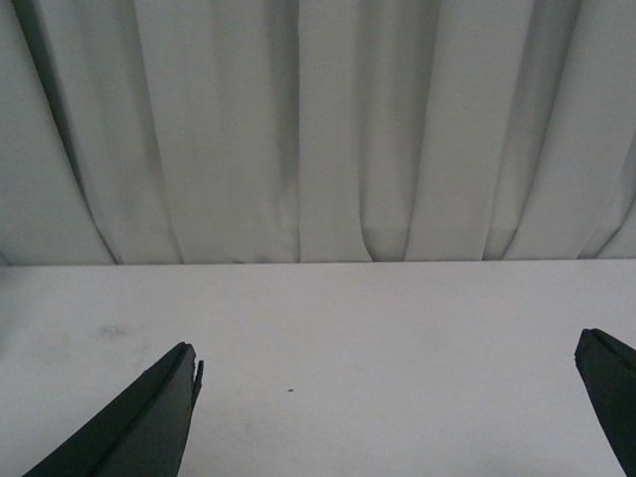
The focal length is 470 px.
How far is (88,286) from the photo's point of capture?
1.859 feet

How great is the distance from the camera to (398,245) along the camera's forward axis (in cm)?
58.1

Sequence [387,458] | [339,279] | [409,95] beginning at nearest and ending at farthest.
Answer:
[387,458] → [409,95] → [339,279]

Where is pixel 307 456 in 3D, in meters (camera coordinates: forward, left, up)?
(0.365, 0.008, -0.169)

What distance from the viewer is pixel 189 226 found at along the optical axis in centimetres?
55.5

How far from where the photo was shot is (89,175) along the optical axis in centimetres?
51.2

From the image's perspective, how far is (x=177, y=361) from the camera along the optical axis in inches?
3.63

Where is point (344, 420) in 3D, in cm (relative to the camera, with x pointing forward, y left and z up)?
(39.3, -2.2, -15.2)

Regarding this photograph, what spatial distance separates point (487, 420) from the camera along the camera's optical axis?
389mm

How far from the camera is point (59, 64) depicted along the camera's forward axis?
0.439m

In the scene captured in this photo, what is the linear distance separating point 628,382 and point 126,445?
85 mm

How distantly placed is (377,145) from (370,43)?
4.08 inches

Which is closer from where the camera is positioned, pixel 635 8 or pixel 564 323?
pixel 635 8

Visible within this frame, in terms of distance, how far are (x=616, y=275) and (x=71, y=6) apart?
0.655 metres

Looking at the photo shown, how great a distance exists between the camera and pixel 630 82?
0.437 m

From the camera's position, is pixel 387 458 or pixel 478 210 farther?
pixel 478 210

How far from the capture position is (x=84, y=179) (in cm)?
52.5

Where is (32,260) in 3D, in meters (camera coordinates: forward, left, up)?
(0.600, 0.360, -0.028)

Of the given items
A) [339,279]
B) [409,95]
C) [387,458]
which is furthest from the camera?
[339,279]

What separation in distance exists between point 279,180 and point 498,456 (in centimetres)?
33.6

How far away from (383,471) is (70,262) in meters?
0.465

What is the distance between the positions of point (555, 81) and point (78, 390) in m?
0.540

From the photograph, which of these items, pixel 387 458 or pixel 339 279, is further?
pixel 339 279
